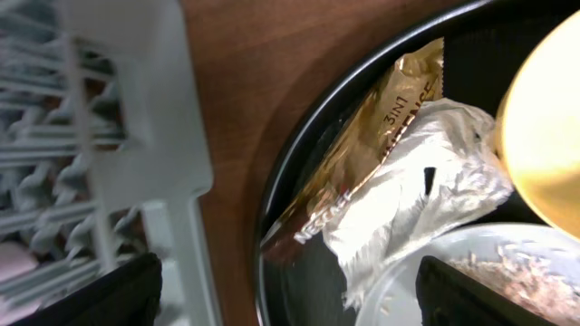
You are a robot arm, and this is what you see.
Would cropping away the left half of this picture keep the shiny brown wrapper in view? yes
Going by the picture, should the shiny brown wrapper be shifted right or left to make it more off-centre? right
